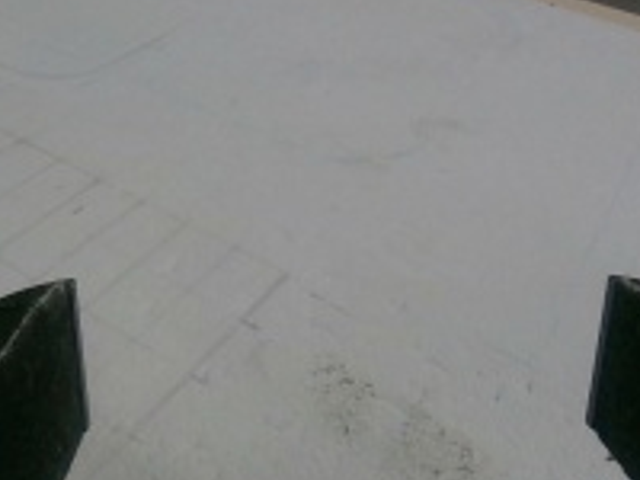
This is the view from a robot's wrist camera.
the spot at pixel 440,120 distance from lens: 29.3 cm
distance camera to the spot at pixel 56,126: 26.3 cm
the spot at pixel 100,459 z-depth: 16.0 cm
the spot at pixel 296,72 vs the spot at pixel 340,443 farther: the spot at pixel 296,72
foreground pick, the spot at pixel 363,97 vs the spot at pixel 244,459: the spot at pixel 244,459
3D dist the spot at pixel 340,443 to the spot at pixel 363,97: 17.0 cm
